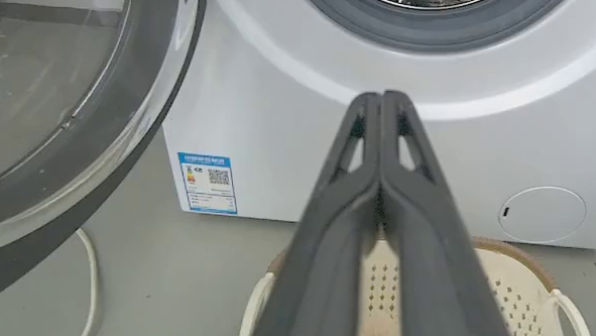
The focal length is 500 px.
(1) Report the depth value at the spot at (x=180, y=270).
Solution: 72.4 cm
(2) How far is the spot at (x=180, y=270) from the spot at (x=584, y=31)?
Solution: 58.6 cm
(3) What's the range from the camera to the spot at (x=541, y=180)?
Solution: 59.3 cm
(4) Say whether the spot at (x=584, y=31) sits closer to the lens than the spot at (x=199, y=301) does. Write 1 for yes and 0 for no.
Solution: 1
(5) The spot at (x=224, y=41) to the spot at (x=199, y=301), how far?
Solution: 33.3 cm
